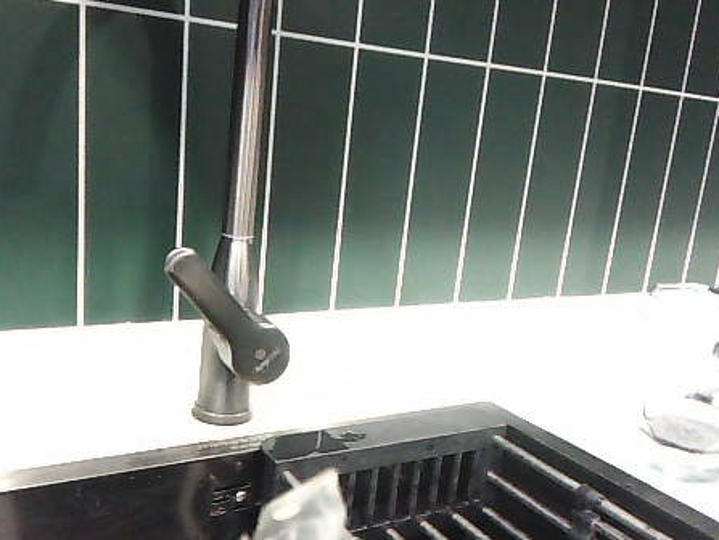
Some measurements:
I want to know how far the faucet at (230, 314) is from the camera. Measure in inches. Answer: 18.3 inches
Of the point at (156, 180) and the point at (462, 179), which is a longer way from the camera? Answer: The point at (462, 179)
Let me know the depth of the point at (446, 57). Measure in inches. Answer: 27.6 inches
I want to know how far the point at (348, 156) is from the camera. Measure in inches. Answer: 26.1 inches
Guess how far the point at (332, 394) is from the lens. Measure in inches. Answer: 25.0 inches
